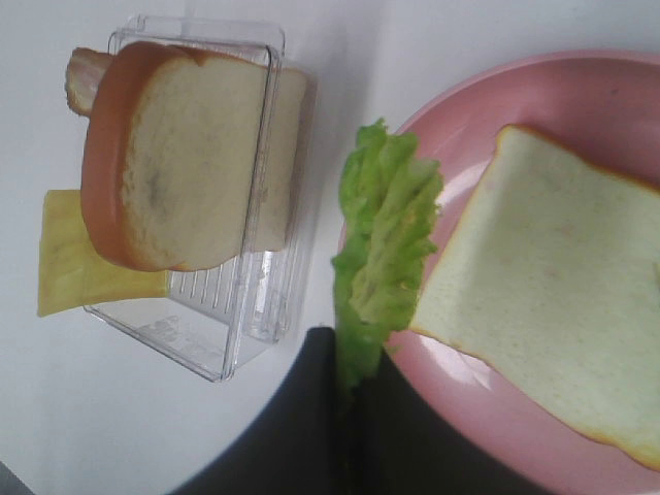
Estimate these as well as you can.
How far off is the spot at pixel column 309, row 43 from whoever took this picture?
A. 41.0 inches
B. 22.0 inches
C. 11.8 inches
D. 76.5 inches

C

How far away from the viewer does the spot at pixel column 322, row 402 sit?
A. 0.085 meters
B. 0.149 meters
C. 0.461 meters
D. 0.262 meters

A

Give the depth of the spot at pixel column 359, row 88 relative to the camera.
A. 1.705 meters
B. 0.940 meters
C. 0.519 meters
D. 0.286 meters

D

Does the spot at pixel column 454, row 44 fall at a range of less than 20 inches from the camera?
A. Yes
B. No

A

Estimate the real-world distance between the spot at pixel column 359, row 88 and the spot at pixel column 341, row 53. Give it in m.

0.024 meters

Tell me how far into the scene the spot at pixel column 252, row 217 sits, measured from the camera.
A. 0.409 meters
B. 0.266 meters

B

